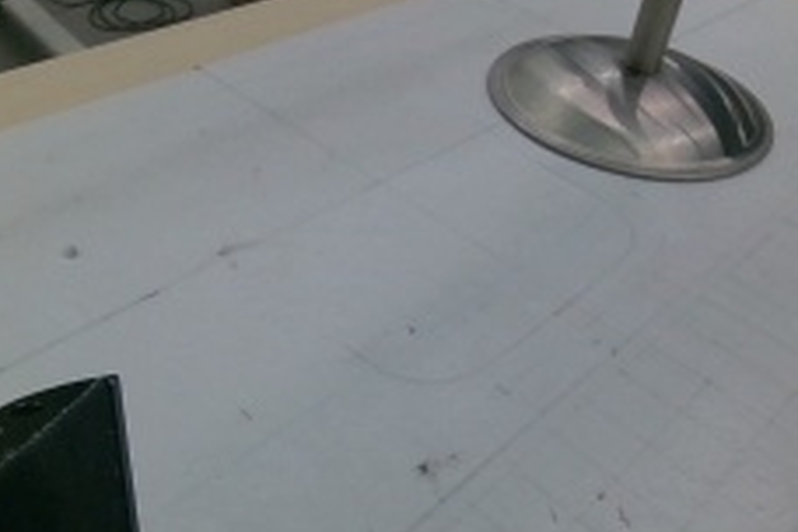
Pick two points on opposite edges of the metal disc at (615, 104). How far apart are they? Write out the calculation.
Actual size ≈ 14.5 cm
Edges: (490, 78), (770, 138)
Size in pixels = √((770 - 490)² + (138 - 78)²) = 286 px
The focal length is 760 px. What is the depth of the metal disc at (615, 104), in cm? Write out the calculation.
Depth = focal length · actual size / size in pixels = 760 · 14.5 / 286 = 38.5 cm
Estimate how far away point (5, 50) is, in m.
1.591
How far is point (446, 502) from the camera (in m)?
0.217
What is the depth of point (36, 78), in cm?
38.0
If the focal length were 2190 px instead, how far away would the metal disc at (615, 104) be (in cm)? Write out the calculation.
Depth = focal length · actual size / size in pixels = 2190 · 14.5 / 286 = 111.0 cm
